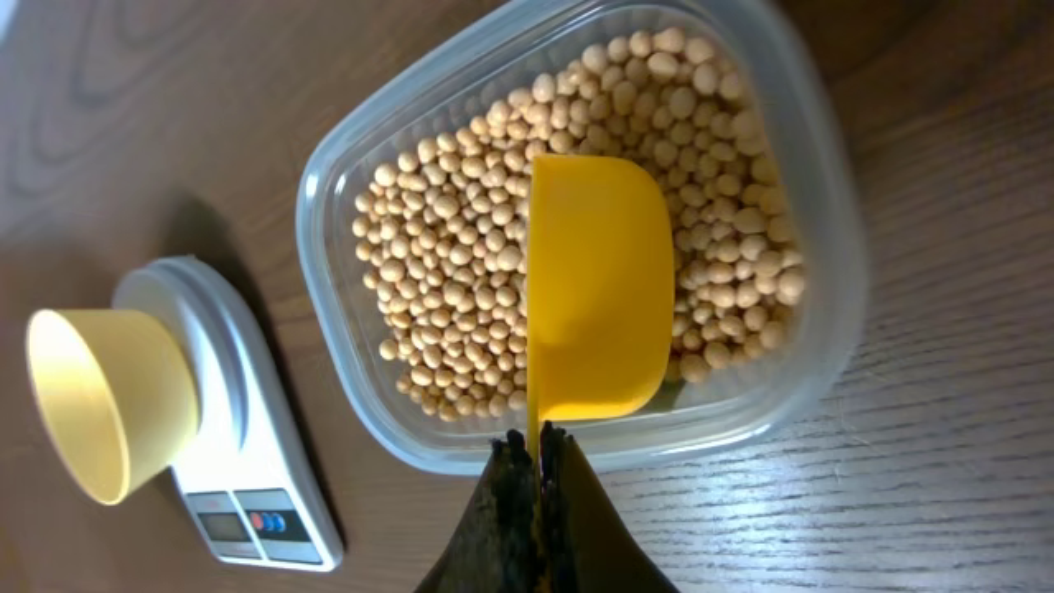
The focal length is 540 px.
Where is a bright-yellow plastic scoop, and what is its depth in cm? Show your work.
Pixel: (601, 241)
Edges: (601, 157), (601, 417)
Span in pixels = 417 - 157 = 260 px
Actual span: about 5.7 cm
Depth = focal length * actual span / span in pixels = 540 * 5.7 / 260 = 11.8 cm
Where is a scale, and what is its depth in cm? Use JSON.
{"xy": [247, 486], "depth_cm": 34.6}
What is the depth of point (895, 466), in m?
0.168
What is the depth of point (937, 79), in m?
0.145
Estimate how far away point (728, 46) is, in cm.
11.3
